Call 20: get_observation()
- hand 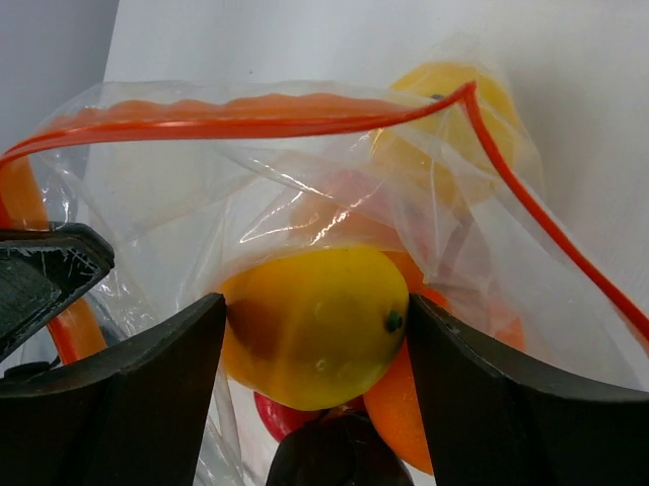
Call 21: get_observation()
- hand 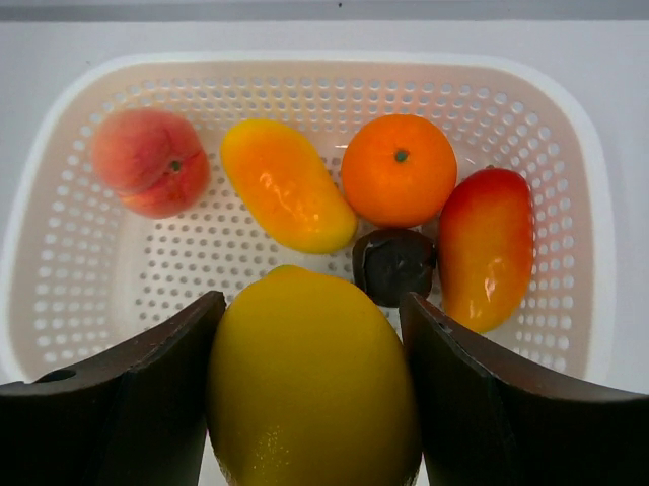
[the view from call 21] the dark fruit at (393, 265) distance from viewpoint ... 25 cm.
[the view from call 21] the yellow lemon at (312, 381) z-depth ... 9 cm.
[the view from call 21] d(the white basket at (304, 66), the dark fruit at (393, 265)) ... 14 cm.
